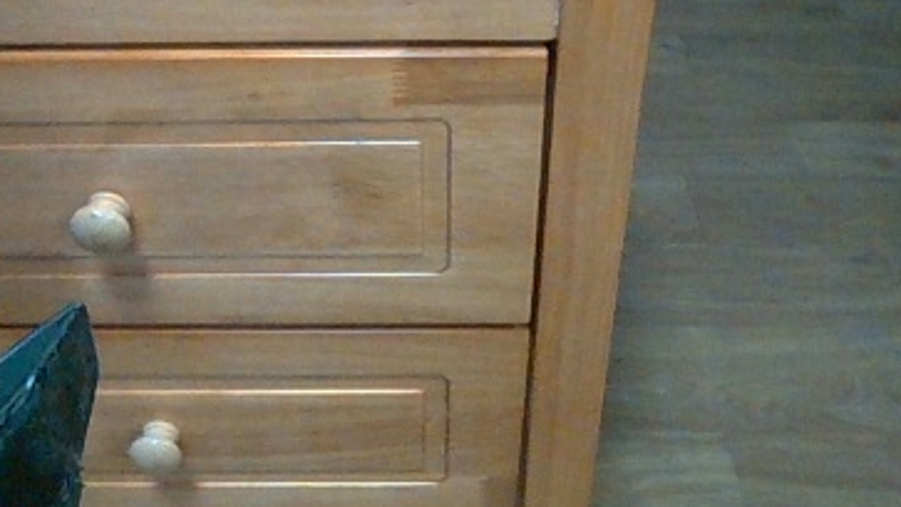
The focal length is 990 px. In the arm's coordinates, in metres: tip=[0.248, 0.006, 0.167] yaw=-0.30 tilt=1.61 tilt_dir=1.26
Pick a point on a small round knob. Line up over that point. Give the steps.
Small round knob: pixel (100, 227)
Going straight down, the gripper lands: below the picture
Error right in the picture: about -0.138 m
Error up in the picture: about 0.262 m
Picture right, in the arm's axes = (cos(yaw), sin(yaw)) = (cos(-0.30), sin(-0.30)) = (0.955, -0.296)
Picture up, in the arm's axes = (-sin(yaw), cos(yaw)) = (0.296, 0.955)
Move = error right * picture right + error up * picture up = -0.138 * (0.955, -0.296) + 0.262 * (0.296, 0.955) = (-0.054, 0.291) m
New position = tip + move = (0.248, 0.006) + (-0.054, 0.291) = (0.194, 0.297) m
Length of the move = sqrt((-0.054)^2 + 0.291^2) = 0.296 m
Lined up already (within 0.02 m)? 0.296 >= 0.02, so no
